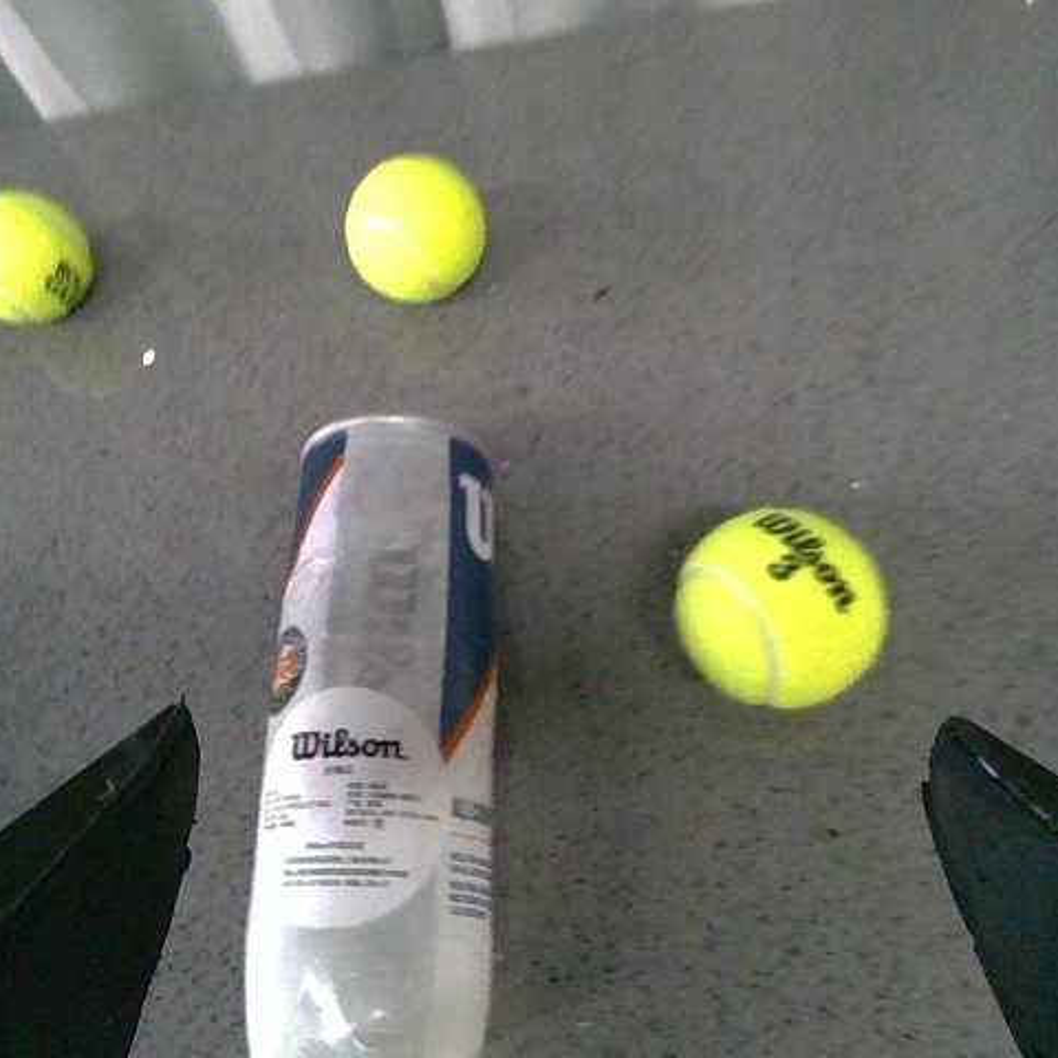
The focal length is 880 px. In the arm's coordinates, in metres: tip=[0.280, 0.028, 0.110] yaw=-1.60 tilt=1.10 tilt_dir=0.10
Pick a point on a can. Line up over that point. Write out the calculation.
Can: at (375, 730)
Spot straight below the gripper: (648, 964)
Gap right in the image ~ -0.072 m
Gap up in the image ~ 0.056 m
Image right, in the arm's axes = (cos(yaw), sin(yaw)) = (cos(-1.60), sin(-1.60)) = (-0.029, -1.000)
Image up, in the arm's axes = (-sin(yaw), cos(yaw)) = (1.000, -0.029)
Move = gap right * image right + gap up * image up = -0.072 * (-0.029, -1.000) + 0.056 * (1.000, -0.029) = (0.058, 0.070) m
New position = tip + move = (0.280, 0.028) + (0.058, 0.070) = (0.338, 0.098) m
Length of the move = sqrt(0.058**2 + 0.070**2) = 0.091 m
Already lined up (within 0.02 m)? 0.091 >= 0.02, so no
